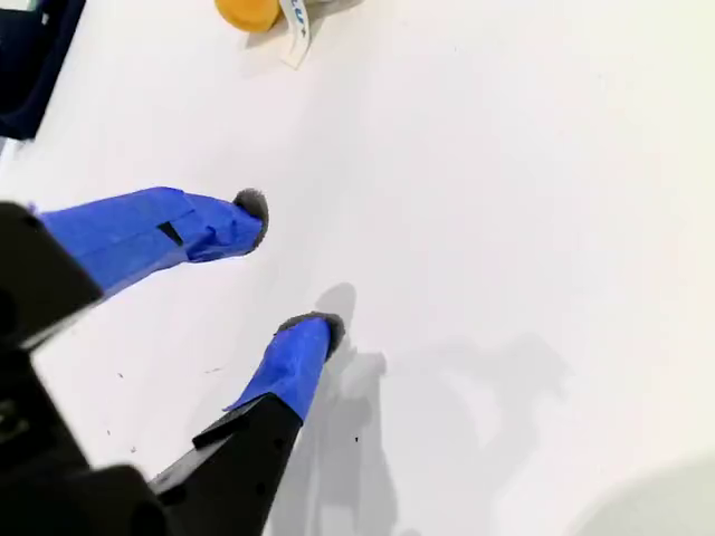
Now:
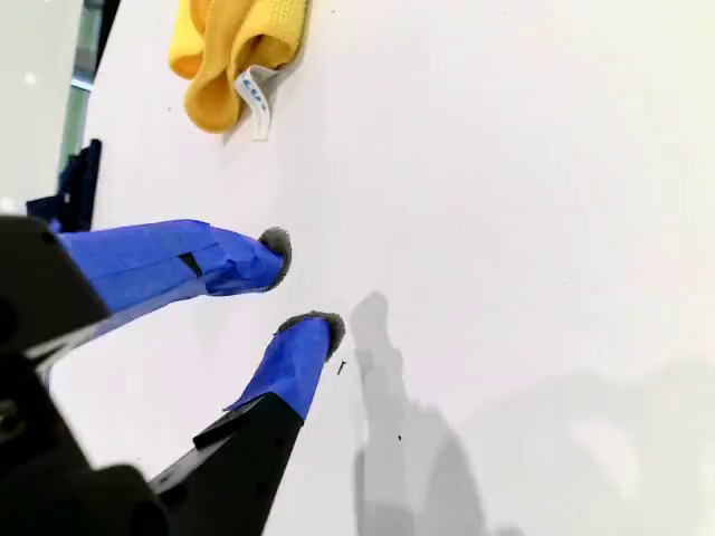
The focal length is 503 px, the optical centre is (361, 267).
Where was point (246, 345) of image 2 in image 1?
[220, 277]
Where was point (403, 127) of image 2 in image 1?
[454, 135]
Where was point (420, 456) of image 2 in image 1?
[376, 463]
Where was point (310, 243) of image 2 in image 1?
[317, 206]
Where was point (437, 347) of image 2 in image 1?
[423, 372]
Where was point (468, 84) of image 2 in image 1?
[538, 125]
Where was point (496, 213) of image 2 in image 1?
[524, 273]
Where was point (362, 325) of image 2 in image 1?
[351, 315]
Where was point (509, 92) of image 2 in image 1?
[579, 156]
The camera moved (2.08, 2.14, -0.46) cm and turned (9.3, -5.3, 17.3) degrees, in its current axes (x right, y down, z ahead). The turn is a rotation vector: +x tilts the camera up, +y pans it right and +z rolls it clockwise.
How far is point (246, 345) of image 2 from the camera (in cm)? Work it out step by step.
Same point in image 1: (220, 277)
Lens distortion: small
Without the rotation = (220, 277) rotated by (-9.3, 5.3, -17.3) degrees = (287, 392)
Disparity in y = 392 - 345 = 47 px
Pixels from centre = 392 - 267 = 125 px
Depth = (focal length * move down - pixels from centre * move ahead) / disparity = (503 * 2.14 - 125 * (-0.46)) / 47 = (1076.42 - (-57.5)) / 47 = 1133.92 / 47 = 24.1 cm
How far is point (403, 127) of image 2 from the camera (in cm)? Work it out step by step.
Same point in image 1: (454, 135)
Lens distortion: small
Without the rotation = (454, 135) rotated by (-9.3, 5.3, -17.3) degrees = (467, 189)
Disparity in x = 467 - 403 = 64 px
Pixels from centre = 467 - 361 = 106 px
Depth = (focal length * move right - pixels from centre * move ahead) / disparity = (503 * 2.08 - 106 * (-0.46)) / 64 = (1046.24 - (-48.76)) / 64 = 1095 / 64 = 17.1 cm
